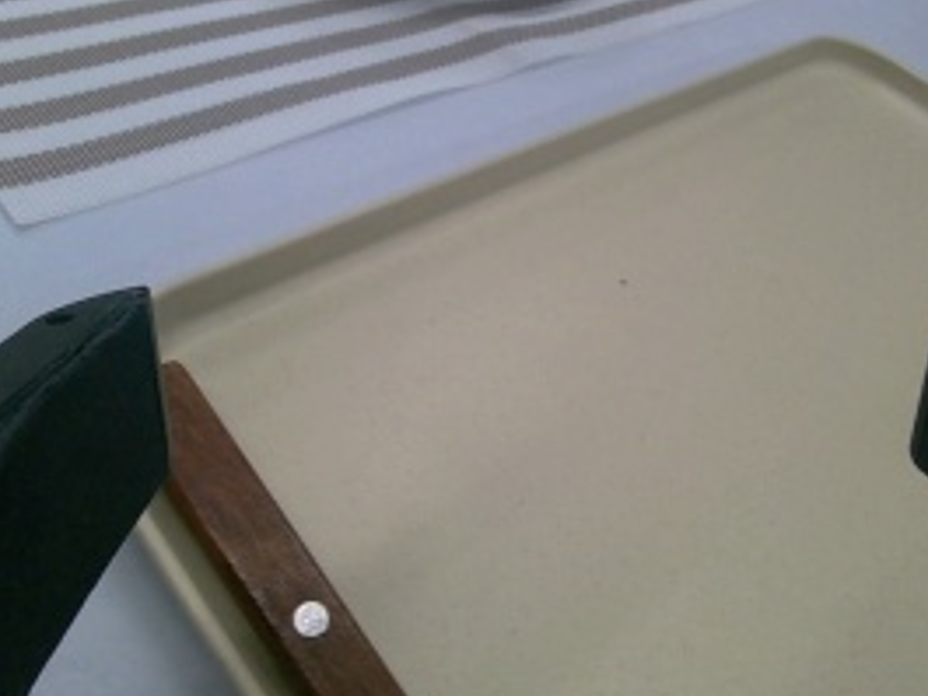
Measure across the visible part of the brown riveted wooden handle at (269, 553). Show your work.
Actual size ≈ 1.3 cm
Edge pixels: (229, 581), (295, 536)
Size in the image = √((295 - 229)² + (581 - 536)²) = 80 px
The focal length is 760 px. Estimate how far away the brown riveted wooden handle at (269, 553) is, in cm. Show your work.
Depth = focal length · actual size / size in the image = 760 · 1.3 / 80 = 12.3 cm
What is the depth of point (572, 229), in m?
0.236
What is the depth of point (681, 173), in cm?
27.2
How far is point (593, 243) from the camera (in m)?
0.234
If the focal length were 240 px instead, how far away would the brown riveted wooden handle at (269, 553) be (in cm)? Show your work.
Depth = focal length · actual size / size in the image = 240 · 1.3 / 80 = 3.9 cm
